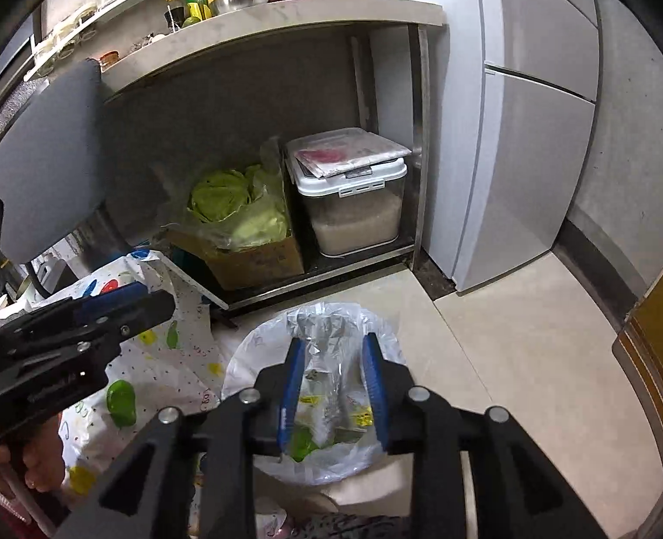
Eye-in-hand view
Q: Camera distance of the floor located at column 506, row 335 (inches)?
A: ~23.5 inches
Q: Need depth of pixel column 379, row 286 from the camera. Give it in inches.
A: ~30.8 inches
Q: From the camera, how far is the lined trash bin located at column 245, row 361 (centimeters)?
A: ~38.3 centimeters
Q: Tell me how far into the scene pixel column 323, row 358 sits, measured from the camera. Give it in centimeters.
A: ~46.9 centimeters
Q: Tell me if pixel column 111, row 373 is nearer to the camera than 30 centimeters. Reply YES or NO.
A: YES
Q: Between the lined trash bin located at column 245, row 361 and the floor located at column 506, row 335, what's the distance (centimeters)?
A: ~64.4 centimeters
